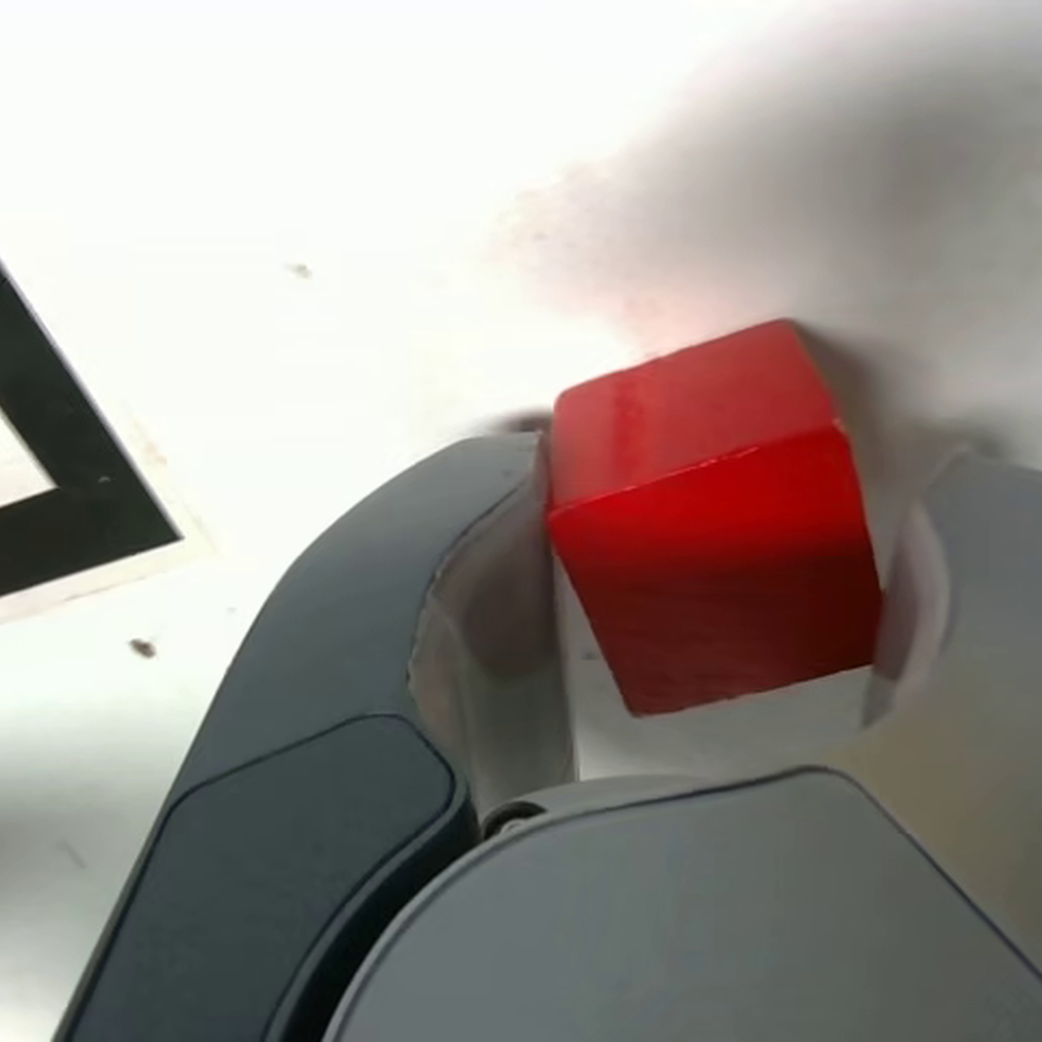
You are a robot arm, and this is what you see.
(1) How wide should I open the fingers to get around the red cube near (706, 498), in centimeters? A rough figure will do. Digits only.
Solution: 4
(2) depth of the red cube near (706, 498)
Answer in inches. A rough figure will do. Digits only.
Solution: 4
